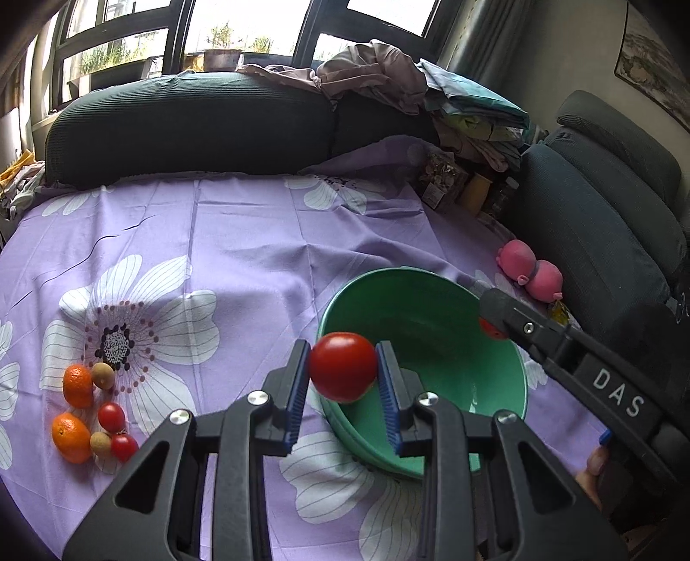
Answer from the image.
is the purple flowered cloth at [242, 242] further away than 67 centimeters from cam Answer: no
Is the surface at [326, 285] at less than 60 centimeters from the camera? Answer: yes
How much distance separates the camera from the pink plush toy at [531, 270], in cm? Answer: 46.6 centimeters
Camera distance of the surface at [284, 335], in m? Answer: 0.236 meters
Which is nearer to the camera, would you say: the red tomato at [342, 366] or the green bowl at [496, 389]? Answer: the red tomato
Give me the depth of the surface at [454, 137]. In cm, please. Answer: 59.3 centimeters
